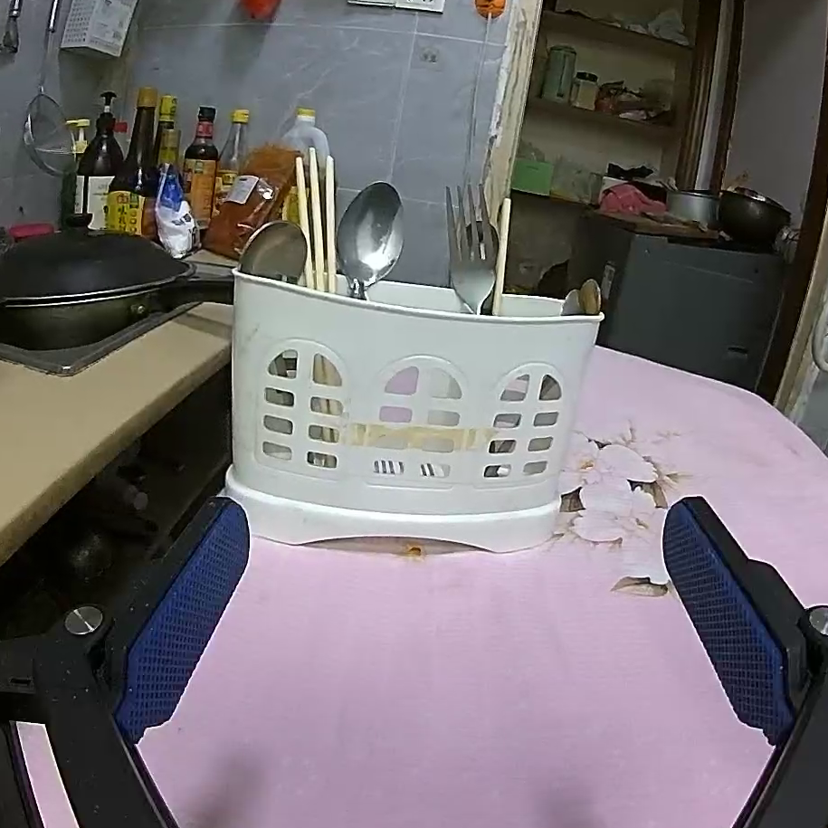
Input: How wide do my fingers need to spread to hold the larger spoon? Tell me briefly.
Output: Something like 1.4in.
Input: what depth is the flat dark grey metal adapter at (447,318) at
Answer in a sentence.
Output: I'd need a view that shows the flat dark grey metal adapter, and this one doesn't.
Input: Give a pixel on a black lidded wok, and its distance along the optical axis in inches.
Output: (76,282), 18.9in
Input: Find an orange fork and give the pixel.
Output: No orange fork in view, so I can't say.
Input: pink worktop visible?
Output: Yep.
